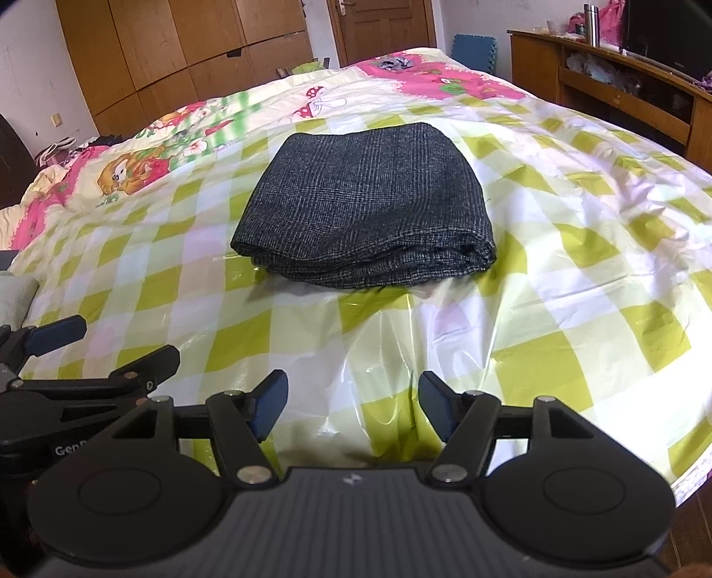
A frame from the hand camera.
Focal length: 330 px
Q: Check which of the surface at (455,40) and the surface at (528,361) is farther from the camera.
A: surface at (455,40)
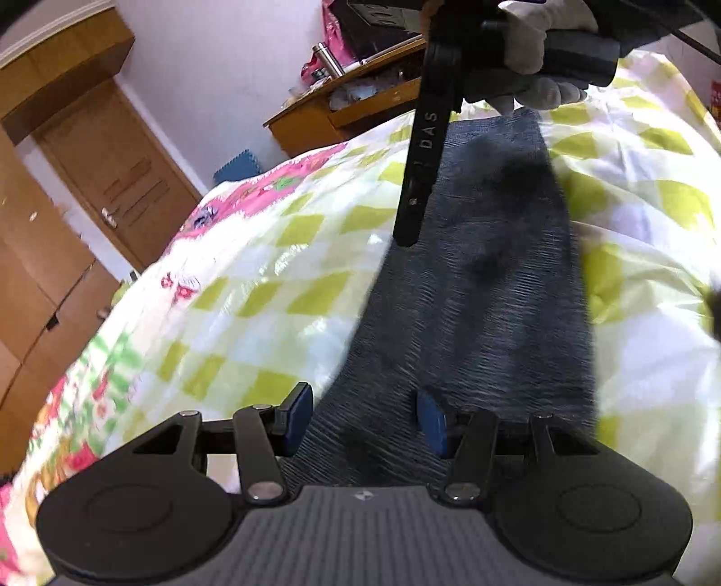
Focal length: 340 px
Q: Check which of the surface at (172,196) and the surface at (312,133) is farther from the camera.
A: surface at (172,196)
